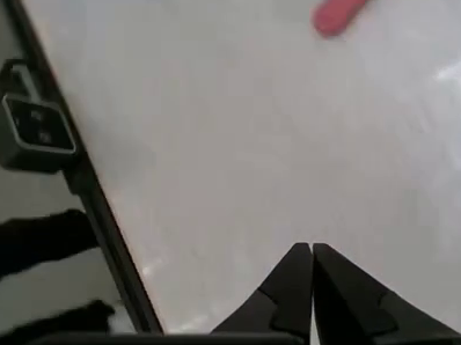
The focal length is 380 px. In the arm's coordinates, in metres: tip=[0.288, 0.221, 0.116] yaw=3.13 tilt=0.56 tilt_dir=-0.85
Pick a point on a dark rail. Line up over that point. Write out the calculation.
Dark rail: at (75, 182)
Going straight down, the gripper lands at: (374, 237)
Error right in the image ≈ -0.218 m
Error up in the image ≈ 0.036 m
Image right, in the arm's axes = (cos(yaw), sin(yaw)) = (cos(3.13), sin(3.13)) = (-1.000, 0.012)
Image up, in the arm's axes = (-sin(yaw), cos(yaw)) = (-0.012, -1.000)
Move = error right × image right + error up × image up = -0.218 × (-1.000, 0.012) + 0.036 × (-0.012, -1.000) = (0.218, -0.039) m
New position = tip + move = (0.288, 0.221) + (0.218, -0.039) = (0.506, 0.182) m
Length of the move = √(0.218² + (-0.039)²) = 0.221 m
Lined up to begin with (within 0.02 m)? 0.221 ≥ 0.02, so no
